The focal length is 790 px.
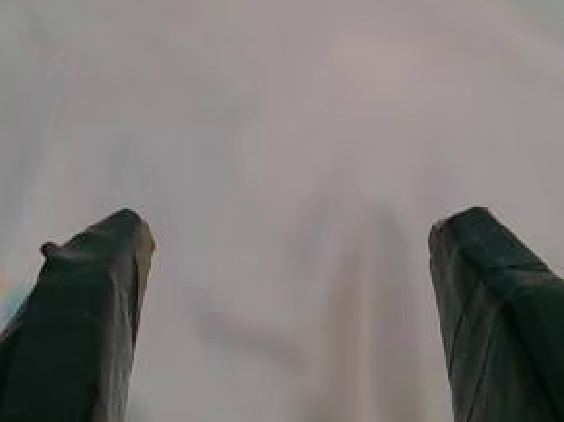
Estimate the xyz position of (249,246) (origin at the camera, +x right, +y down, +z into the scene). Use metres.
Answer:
(-0.010, 0.010, 0.220)

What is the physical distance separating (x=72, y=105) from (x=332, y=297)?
11.9 cm

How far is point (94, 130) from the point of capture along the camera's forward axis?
10.05 inches

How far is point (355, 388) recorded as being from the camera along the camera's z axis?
0.662 ft

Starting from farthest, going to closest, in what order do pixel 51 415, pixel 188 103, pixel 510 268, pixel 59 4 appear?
pixel 59 4
pixel 188 103
pixel 510 268
pixel 51 415

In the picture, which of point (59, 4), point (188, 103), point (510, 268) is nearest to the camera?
point (510, 268)

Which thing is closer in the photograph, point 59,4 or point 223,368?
point 223,368

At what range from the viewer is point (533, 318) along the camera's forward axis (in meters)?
0.082

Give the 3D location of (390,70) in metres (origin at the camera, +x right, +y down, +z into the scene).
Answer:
(0.034, -0.045, 0.247)

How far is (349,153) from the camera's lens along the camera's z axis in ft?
0.757

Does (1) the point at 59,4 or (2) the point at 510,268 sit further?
(1) the point at 59,4

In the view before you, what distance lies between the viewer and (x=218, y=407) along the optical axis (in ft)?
0.664

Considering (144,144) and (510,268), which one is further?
(144,144)

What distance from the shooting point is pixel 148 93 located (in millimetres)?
260

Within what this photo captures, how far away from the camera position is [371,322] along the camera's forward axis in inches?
8.16

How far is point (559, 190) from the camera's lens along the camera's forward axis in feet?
0.724

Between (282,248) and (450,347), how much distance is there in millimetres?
118

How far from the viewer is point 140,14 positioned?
11.56 inches

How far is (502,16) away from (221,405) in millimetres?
154

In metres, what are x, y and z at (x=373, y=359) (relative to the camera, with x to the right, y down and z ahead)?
(0.022, 0.037, 0.204)

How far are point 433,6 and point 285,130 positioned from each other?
72mm

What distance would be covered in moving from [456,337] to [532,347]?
0.022 meters

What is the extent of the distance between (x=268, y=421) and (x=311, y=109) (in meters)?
0.094
